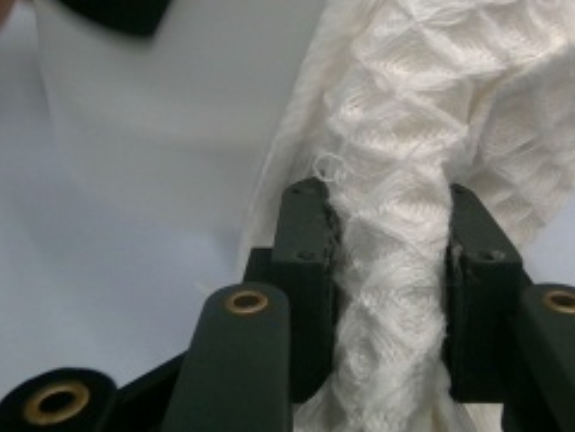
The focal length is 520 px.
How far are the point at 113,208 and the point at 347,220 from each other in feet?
0.427

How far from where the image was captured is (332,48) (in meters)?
0.104

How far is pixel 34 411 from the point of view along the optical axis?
0.189 feet

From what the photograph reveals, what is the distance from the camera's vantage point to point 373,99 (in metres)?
0.093

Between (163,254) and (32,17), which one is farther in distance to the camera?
(32,17)

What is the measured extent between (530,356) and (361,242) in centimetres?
3.2

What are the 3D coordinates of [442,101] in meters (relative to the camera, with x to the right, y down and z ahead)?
(0.029, -0.021, 0.093)

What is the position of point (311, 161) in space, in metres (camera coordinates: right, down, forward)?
(0.005, -0.012, 0.112)

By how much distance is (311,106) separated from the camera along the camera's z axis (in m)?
0.110

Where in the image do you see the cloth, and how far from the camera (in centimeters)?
[402, 266], 8.1 centimeters

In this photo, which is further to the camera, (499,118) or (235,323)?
(499,118)

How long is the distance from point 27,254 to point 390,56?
14.7 centimetres

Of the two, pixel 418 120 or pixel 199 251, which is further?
pixel 199 251

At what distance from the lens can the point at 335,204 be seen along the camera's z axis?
0.093 metres

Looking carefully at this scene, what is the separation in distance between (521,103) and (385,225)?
44mm

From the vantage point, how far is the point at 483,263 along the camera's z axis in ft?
0.238

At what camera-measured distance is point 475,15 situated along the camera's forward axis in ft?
0.309

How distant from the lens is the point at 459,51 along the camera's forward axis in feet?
0.309
